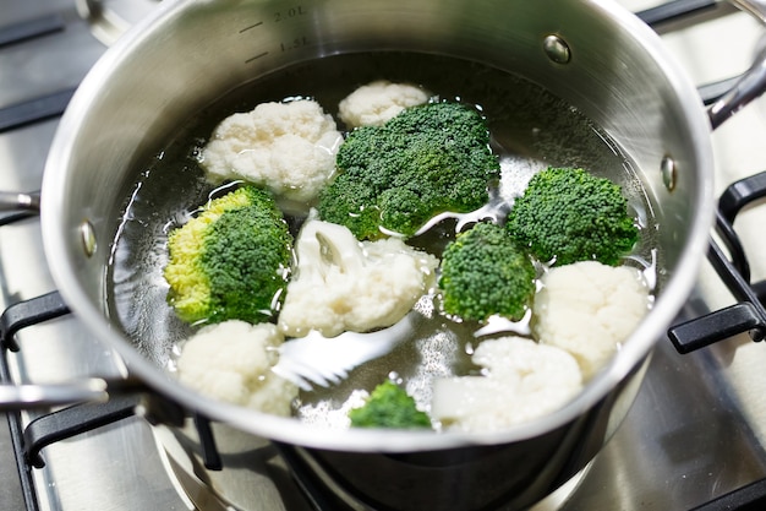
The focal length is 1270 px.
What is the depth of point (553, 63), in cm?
43.7
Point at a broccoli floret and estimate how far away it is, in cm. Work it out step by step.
Position in the image: (411, 170)
Opposite edges: (319, 211), (488, 136)
Size in the image = √((488 - 319)² + (211 - 136)²) = 185 px
True size ≈ 6.0 cm
Distance from the camera = focal length · true size / size in the image = 1270 · 6.0 / 185 = 41.2 cm
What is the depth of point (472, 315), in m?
0.383
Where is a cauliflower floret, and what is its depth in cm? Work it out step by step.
Position in the image: (351, 282)
Opposite edges: (288, 292), (435, 268)
Size in the image = √((435 - 288)² + (292 - 268)²) = 149 px
True size ≈ 4.5 cm
Distance from the camera = focal length · true size / size in the image = 1270 · 4.5 / 149 = 38.4 cm
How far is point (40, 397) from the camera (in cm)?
31.7
